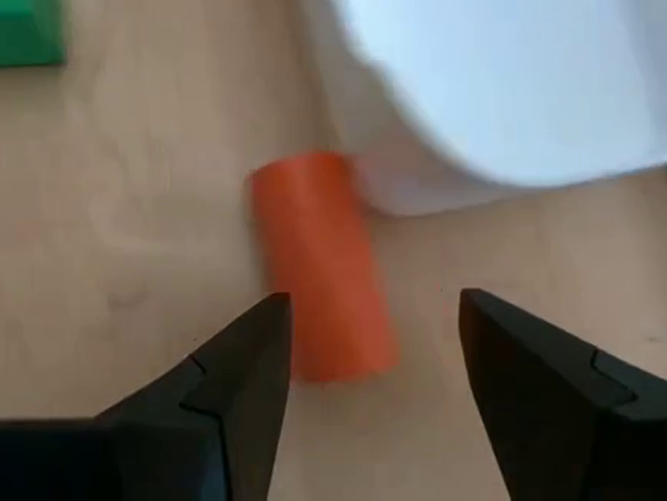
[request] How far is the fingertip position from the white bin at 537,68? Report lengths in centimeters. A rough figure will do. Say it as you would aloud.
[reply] twelve centimetres
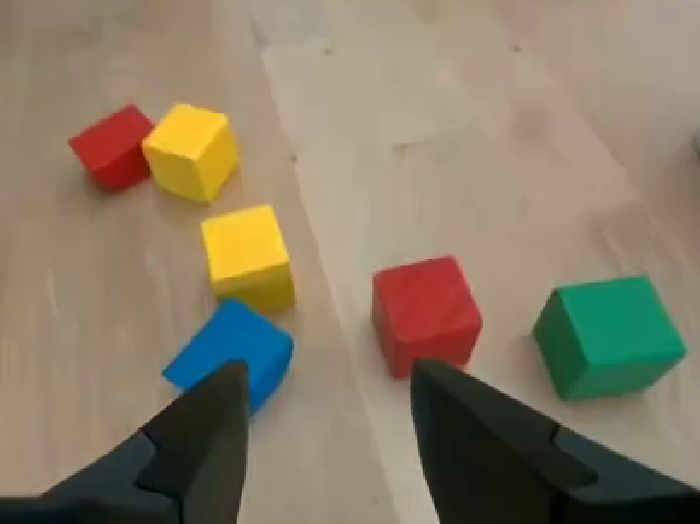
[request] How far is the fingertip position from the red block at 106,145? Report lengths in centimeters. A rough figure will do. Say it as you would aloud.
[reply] twenty centimetres
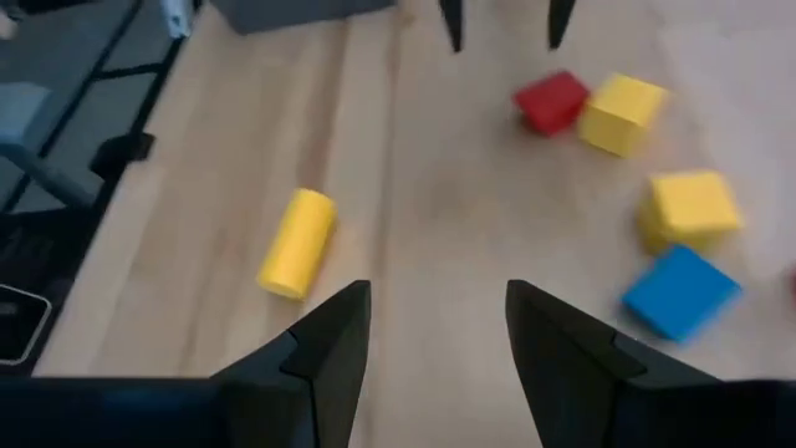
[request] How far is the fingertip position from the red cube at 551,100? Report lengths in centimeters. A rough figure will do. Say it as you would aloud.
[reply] nineteen centimetres
